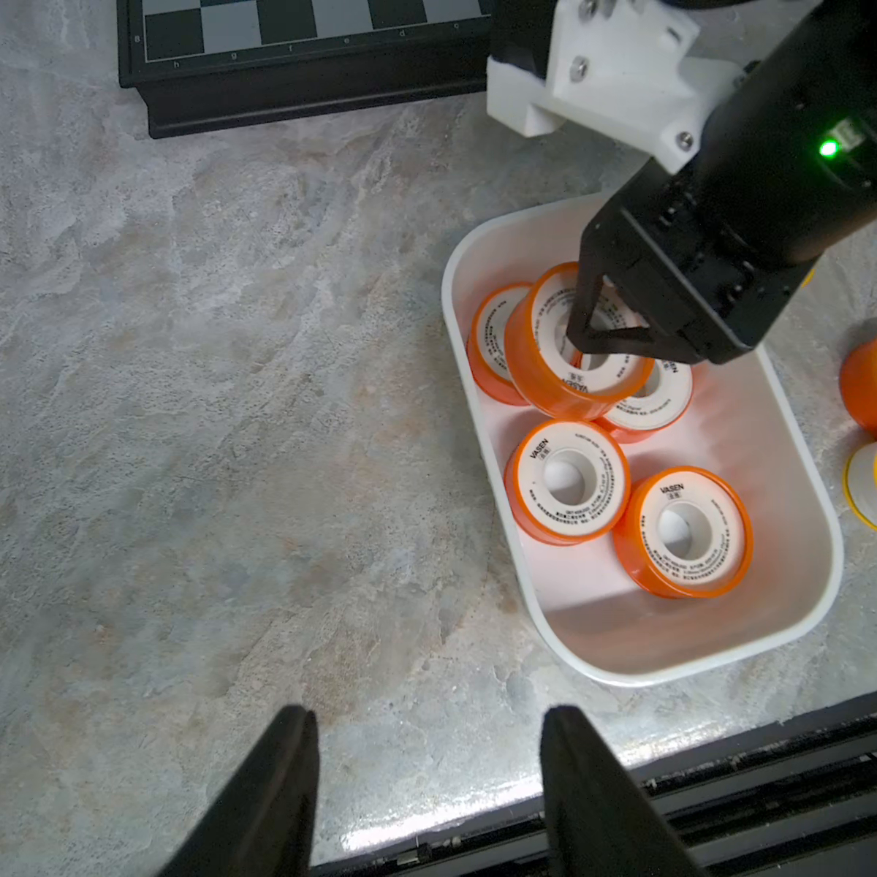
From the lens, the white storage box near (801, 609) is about 10 inches away.
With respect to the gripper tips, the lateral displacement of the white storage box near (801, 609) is 7 inches to the right.
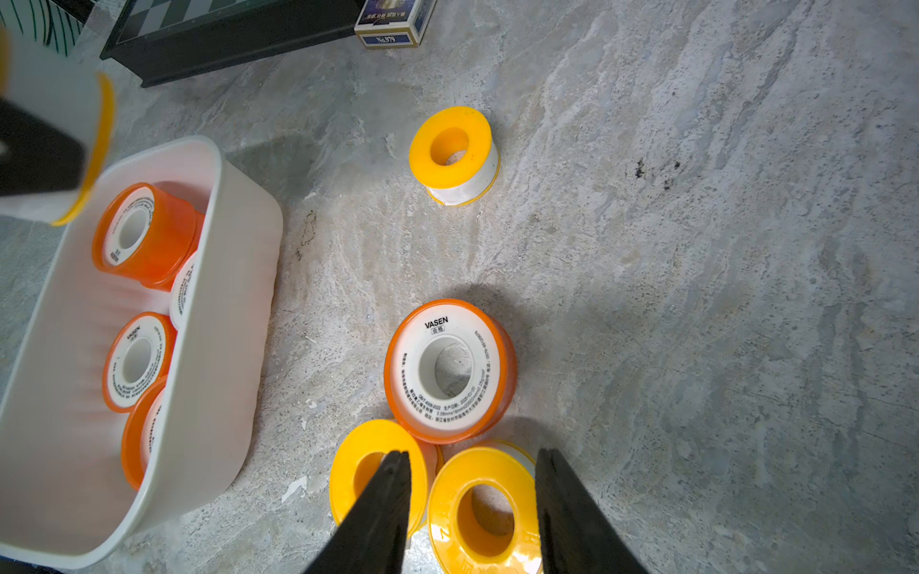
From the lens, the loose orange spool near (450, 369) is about 7 inches away.
